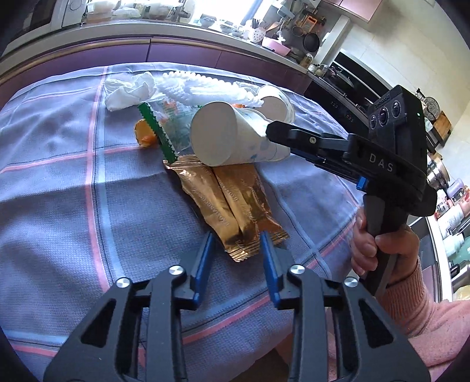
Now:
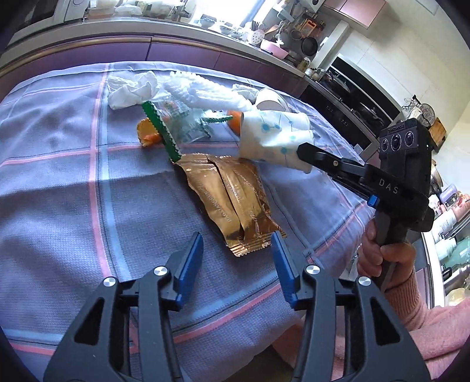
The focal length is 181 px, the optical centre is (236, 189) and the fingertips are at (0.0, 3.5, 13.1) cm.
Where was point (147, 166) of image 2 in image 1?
[143, 168]
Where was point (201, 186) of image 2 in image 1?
[195, 189]
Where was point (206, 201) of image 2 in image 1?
[202, 204]
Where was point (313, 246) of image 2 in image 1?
[318, 247]
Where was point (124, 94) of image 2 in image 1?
[121, 95]
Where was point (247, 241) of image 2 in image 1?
[247, 244]
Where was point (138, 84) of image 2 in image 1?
[135, 85]
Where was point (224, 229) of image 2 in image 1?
[222, 233]
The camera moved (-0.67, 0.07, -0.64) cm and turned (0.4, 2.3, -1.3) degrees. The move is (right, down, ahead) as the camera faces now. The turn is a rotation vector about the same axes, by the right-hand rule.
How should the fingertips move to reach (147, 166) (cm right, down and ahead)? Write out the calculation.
In image 1: (143, 168)
Lens distortion: significant, but it mostly cancels in the depth
Corrected for the turn = (143, 168) rotated by (-0.4, -2.3, 1.3) degrees = (134, 167)
Shift in x = 134 - 147 = -13 px
Pixels from centre = 134 - 236 = -102 px
Depth = (focal length · move right - pixels from centre · move ahead) / shift = (181 · (-0.67) - (-102) · (-0.64)) / (-13) = (-121.27 - 65.28) / (-13) = -186.55 / (-13) = 14.4 cm
Right of the camera ≈ -7.9 cm
Down from the camera ≈ -2.0 cm
From the fingertips = (right, down, depth) - fingertips = (-7.9, -2.0, 14.4) - (0.0, 3.5, 13.1) = (-7.9, -5.5, 1.3) cm
Between the fingers? no
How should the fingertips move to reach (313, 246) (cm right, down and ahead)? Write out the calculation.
In image 1: (318, 247)
Lens distortion: too large to triangulate
Depth ≈ 17.5 cm
Right of the camera ≈ 8.2 cm
Down from the camera ≈ 6.1 cm
From the fingertips = (right, down, depth) - fingertips = (8.2, 6.1, 17.5) - (0.0, 3.5, 13.1) = (8.2, 2.6, 4.4) cm
Between the fingers? no
